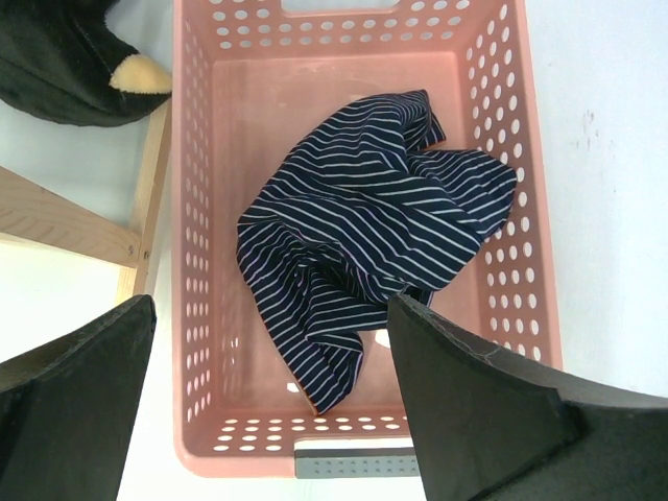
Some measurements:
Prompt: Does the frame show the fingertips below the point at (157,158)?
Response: Yes

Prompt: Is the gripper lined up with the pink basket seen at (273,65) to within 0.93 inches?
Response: No

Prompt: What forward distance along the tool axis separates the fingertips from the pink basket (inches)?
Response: 9.9

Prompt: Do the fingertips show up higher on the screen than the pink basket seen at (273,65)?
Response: No

